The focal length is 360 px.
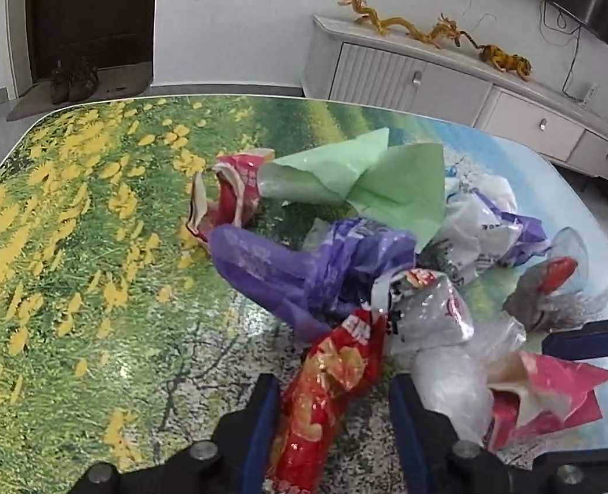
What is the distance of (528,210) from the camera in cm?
26.8

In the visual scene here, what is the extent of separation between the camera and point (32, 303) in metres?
0.143

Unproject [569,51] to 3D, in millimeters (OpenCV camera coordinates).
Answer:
(1251, -1025, 1190)

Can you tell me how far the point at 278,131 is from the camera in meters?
0.280

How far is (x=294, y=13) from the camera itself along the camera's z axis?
1.129m

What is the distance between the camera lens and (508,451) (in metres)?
0.122

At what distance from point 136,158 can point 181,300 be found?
0.134 m

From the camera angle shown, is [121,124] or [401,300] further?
[121,124]

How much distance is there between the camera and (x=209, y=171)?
0.231m

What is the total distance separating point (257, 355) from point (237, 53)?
4.488 ft

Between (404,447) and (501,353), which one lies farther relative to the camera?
(501,353)

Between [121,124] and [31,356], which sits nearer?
[31,356]

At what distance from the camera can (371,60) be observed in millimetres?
1011

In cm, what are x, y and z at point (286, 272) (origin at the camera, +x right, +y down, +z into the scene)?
(-0.6, 0.9, 12.4)

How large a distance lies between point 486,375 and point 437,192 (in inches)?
3.47

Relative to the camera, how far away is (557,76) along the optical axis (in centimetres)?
130.0

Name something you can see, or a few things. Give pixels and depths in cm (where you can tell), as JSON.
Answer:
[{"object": "red snack wrapper", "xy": [326, 398], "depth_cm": 10.3}, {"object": "table", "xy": [21, 270]}, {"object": "purple bag", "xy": [318, 270], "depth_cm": 13.1}]

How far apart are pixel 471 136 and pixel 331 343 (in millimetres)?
335
